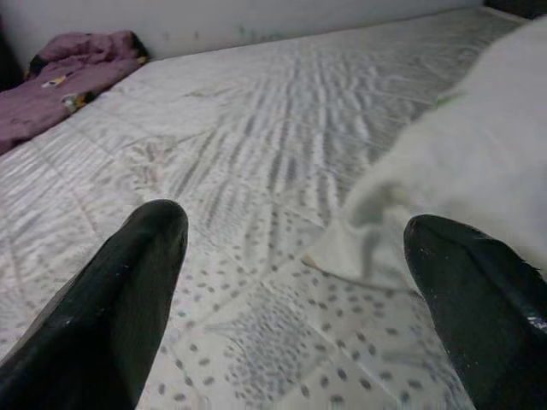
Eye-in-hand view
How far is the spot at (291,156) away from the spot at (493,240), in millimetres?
about 475 mm
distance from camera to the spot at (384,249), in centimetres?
about 30.1 cm
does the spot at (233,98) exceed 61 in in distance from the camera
no
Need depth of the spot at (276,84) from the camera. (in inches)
about 33.8 in
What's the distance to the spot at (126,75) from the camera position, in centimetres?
about 124.3 cm
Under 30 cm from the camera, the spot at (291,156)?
no
